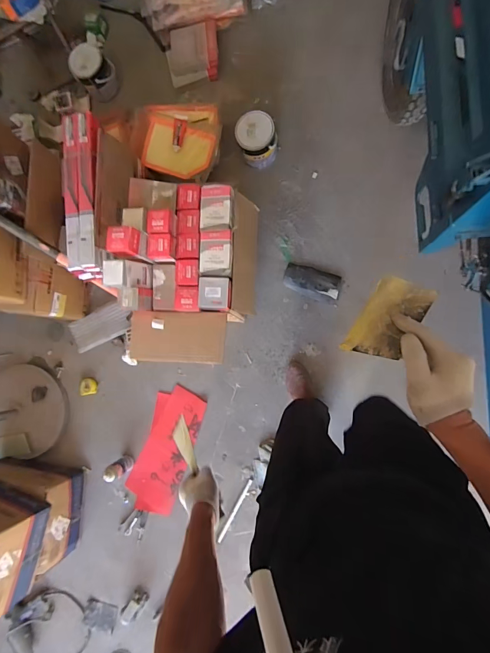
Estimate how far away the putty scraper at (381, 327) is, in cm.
48.2
